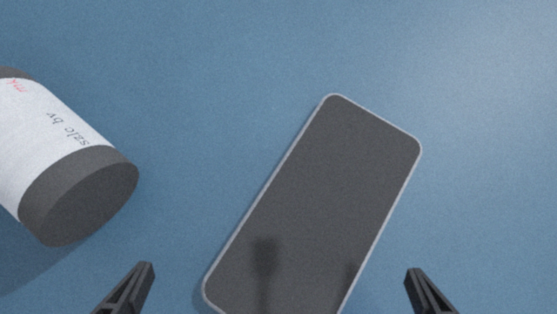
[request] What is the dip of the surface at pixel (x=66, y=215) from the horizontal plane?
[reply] approximately 90°
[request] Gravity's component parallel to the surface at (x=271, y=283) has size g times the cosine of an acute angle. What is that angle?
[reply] approximately 90°
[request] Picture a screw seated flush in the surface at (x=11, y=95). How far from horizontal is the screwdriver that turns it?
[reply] approximately 54°
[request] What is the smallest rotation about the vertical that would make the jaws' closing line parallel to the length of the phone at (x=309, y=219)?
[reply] approximately 59°
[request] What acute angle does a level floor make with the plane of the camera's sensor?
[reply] approximately 17°
